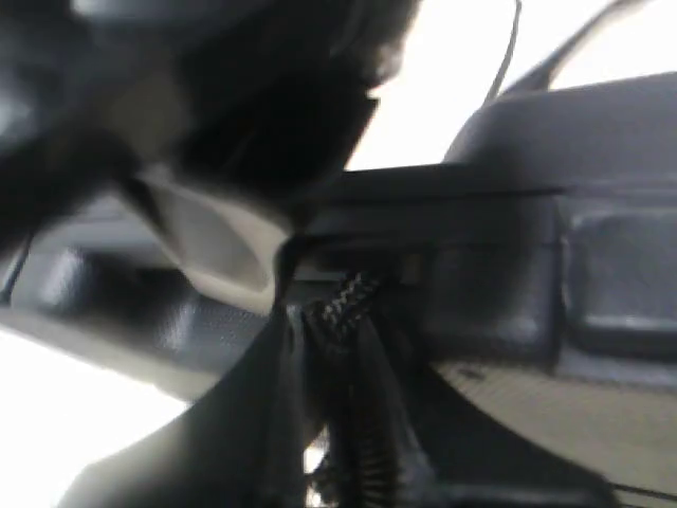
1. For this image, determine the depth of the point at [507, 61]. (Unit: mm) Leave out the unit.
392
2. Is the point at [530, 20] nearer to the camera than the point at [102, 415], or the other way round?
point at [530, 20]
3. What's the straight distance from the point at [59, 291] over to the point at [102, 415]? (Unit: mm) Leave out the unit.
361
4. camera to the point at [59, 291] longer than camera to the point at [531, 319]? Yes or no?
yes
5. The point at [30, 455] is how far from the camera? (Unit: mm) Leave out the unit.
414
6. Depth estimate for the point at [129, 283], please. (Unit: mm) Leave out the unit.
165
